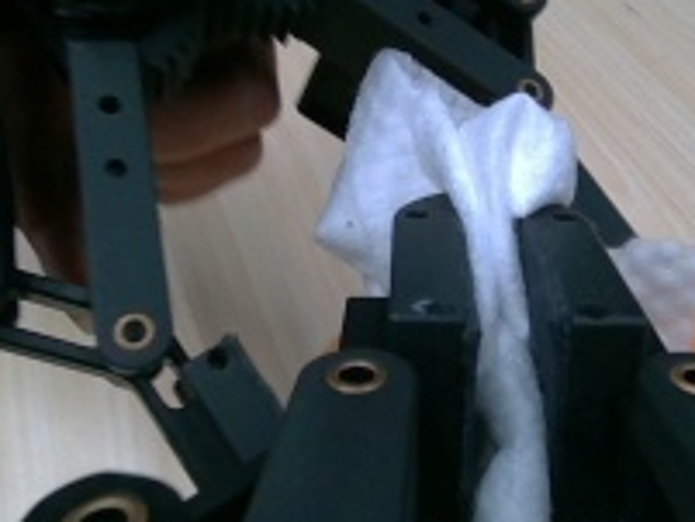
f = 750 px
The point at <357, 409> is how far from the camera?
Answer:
The camera is 2.6 in from the point at <357, 409>.
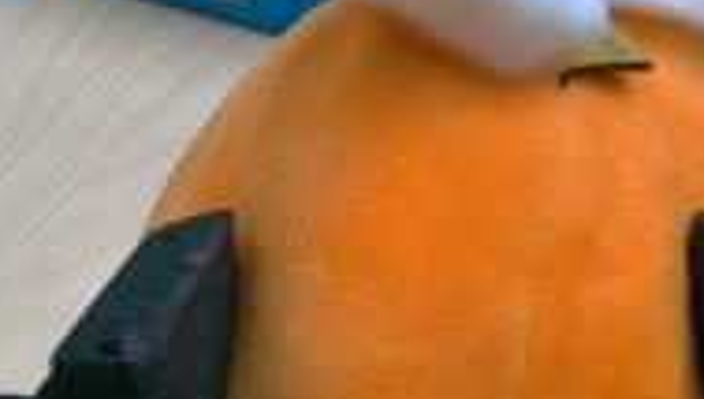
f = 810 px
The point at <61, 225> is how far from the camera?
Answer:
The camera is 9.3 in from the point at <61, 225>.
